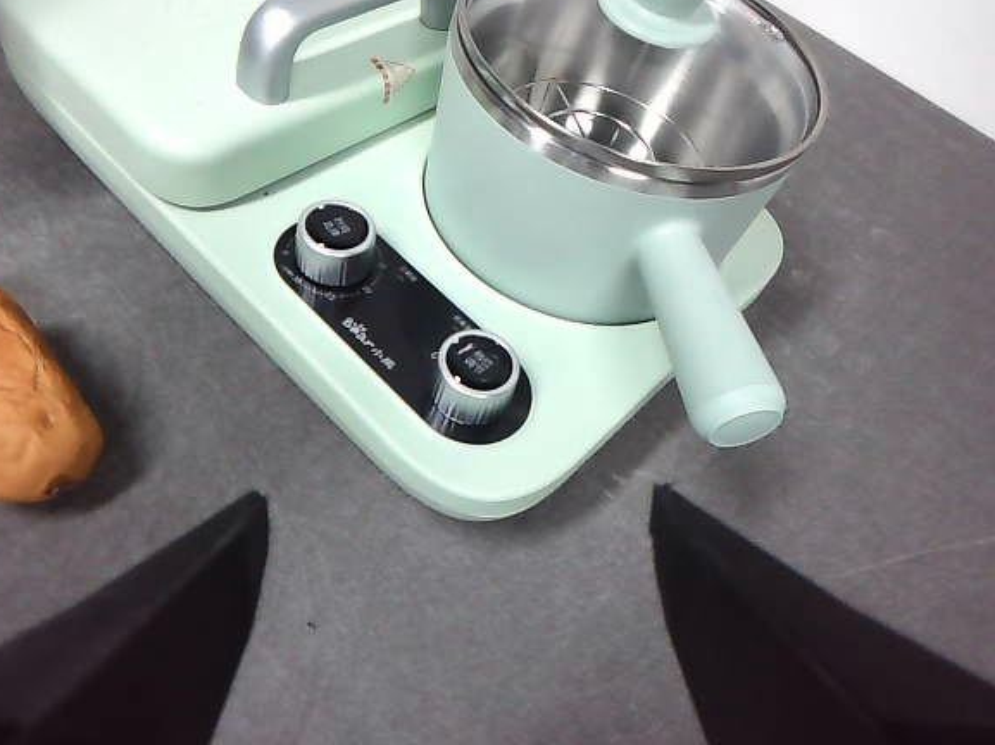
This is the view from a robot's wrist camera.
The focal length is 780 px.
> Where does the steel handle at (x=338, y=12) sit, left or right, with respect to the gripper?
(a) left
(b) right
(a) left
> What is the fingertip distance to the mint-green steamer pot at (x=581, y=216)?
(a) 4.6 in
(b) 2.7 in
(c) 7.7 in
(c) 7.7 in
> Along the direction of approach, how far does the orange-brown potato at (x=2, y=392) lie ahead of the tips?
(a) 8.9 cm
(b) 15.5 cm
(b) 15.5 cm
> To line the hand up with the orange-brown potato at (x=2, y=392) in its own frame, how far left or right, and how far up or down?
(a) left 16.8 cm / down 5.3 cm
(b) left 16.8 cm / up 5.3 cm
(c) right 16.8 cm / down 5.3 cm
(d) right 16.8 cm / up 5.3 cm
(a) left 16.8 cm / down 5.3 cm
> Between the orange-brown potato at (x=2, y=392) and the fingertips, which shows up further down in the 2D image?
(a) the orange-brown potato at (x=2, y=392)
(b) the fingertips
(b) the fingertips
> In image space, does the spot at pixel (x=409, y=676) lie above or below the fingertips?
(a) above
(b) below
(b) below
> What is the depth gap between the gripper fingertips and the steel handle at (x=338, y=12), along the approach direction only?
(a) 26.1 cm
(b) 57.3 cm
(a) 26.1 cm
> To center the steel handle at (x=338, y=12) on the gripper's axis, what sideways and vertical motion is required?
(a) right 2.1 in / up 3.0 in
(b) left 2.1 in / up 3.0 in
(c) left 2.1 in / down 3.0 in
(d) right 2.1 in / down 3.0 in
(b) left 2.1 in / up 3.0 in
